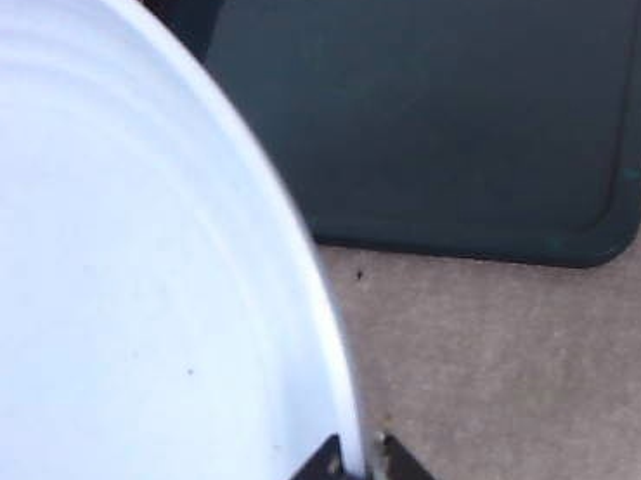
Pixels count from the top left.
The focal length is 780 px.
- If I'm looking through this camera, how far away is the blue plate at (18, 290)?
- Roughly 17.6 centimetres
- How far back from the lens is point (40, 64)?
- Roughly 16.3 centimetres
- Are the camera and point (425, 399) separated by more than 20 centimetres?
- Yes
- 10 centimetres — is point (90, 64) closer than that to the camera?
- No
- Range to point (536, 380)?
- Roughly 30.6 centimetres
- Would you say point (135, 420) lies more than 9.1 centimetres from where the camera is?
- Yes
